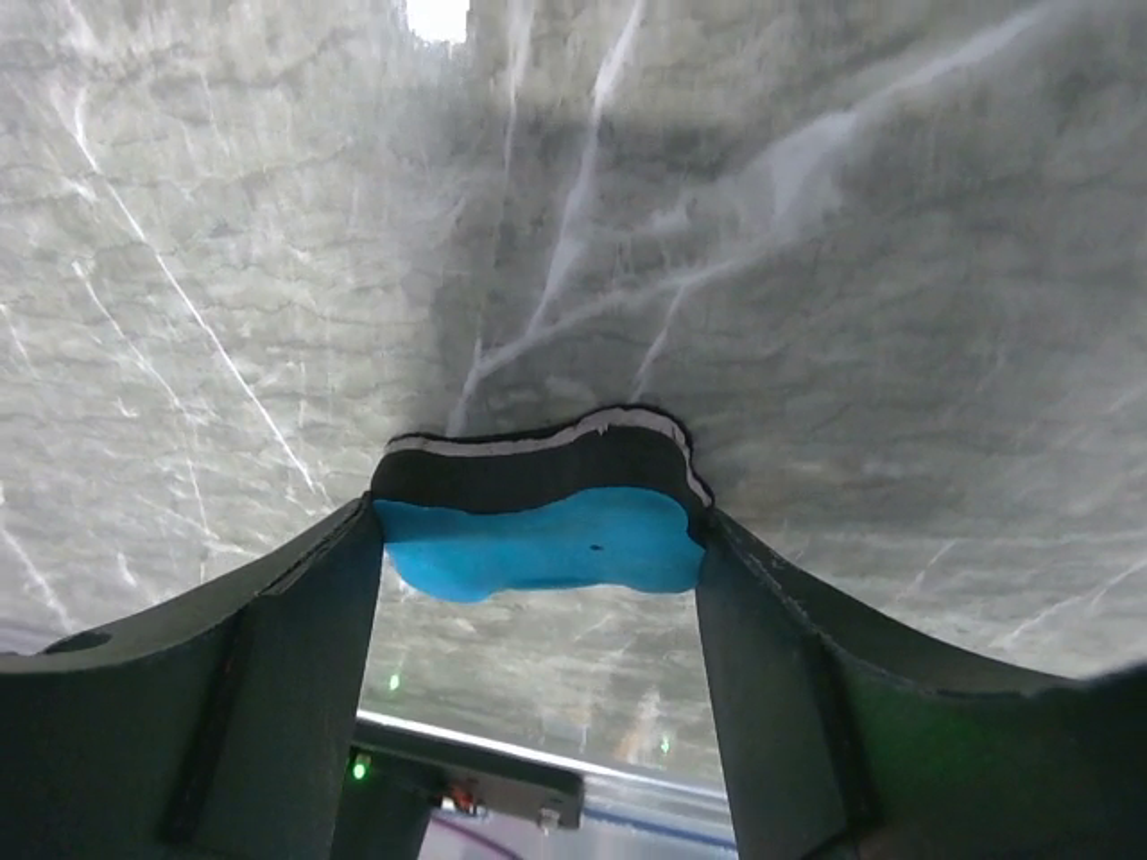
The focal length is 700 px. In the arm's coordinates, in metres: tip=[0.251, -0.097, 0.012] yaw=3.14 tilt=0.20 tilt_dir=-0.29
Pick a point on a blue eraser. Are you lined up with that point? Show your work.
Blue eraser: at (538, 541)
Spot straight below the gripper: (543, 517)
Error right in the picture ≈ 0.002 m
Error up in the picture ≈ 0.007 m (measured in the arm's xy plane; from this camera angle, the point appears below the landing spot)
Picture right, in the arm's axes = (cos(yaw), sin(yaw)) = (cos(3.14), sin(3.14)) = (-1.000, 0.002)
Picture up, in the arm's axes = (-sin(yaw), cos(yaw)) = (-0.002, -1.000)
Move = error right · picture right + error up · picture up = 0.002 · (-1.000, 0.002) + 0.007 · (-0.002, -1.000) = (-0.002, -0.007) m
Target = tip + move = (0.251, -0.097) + (-0.002, -0.007) = (0.249, -0.104) m
Distance to move = √((-0.002)² + (-0.007)²) = 0.007 m
Lined up (within 0.02 m)? 0.007 < 0.02, so yes
